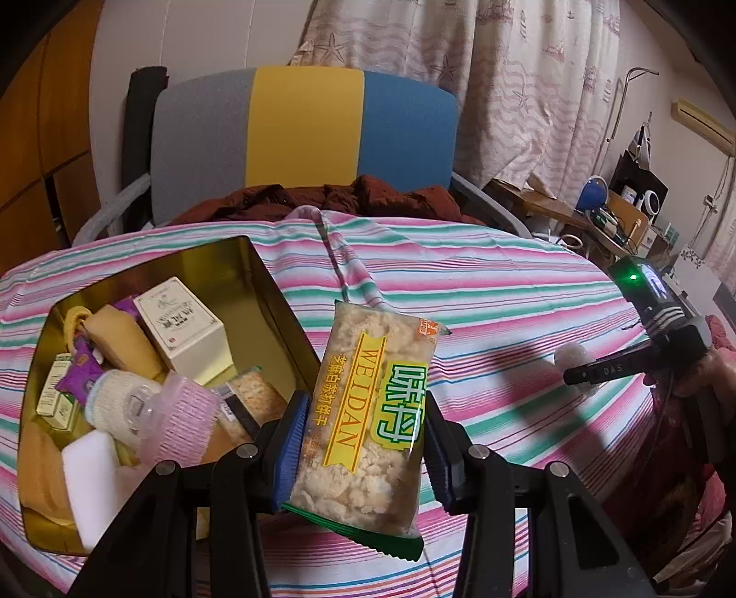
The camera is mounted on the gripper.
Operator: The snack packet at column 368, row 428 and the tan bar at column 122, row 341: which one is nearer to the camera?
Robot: I'd say the snack packet.
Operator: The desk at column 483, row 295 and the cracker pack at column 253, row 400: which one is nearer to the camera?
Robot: I'd say the cracker pack.
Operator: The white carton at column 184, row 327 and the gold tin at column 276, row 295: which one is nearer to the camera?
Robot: I'd say the white carton.
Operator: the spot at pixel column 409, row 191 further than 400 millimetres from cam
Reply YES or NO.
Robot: YES
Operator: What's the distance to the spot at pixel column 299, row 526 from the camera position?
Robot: That's 14.4 centimetres.
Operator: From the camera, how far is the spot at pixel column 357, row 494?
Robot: 8.5 centimetres from the camera.
